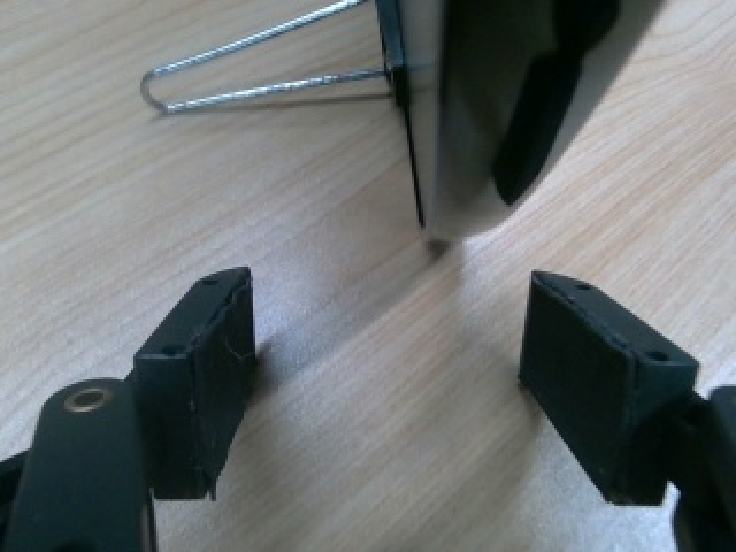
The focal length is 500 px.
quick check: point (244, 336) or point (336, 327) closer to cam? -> Point (244, 336)
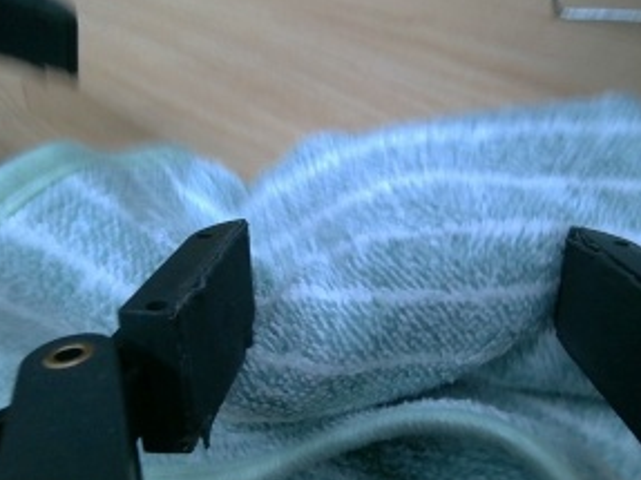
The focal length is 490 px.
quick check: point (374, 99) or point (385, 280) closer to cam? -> Point (385, 280)
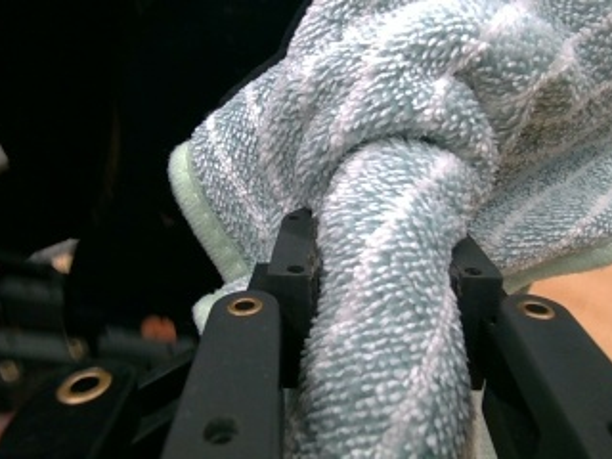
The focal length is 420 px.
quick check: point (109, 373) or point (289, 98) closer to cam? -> Point (109, 373)
